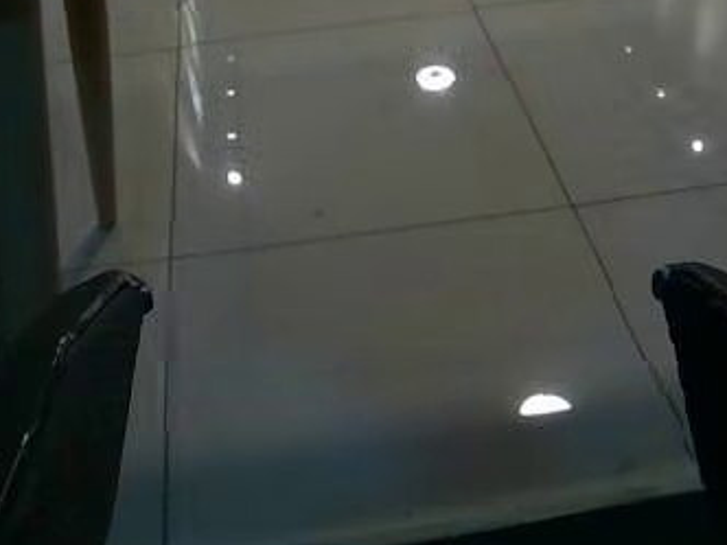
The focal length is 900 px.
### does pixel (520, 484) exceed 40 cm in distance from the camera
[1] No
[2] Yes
[2]

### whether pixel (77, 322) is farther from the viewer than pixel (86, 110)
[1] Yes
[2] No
[2]

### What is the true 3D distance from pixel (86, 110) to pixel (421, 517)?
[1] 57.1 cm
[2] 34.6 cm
[1]

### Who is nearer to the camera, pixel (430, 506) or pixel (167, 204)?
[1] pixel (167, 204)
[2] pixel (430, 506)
[2]

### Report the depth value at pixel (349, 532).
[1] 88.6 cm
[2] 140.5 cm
[1]

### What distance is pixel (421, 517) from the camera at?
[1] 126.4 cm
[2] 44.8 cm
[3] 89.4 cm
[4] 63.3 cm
[3]

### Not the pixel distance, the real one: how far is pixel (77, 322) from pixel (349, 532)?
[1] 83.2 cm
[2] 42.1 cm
[1]

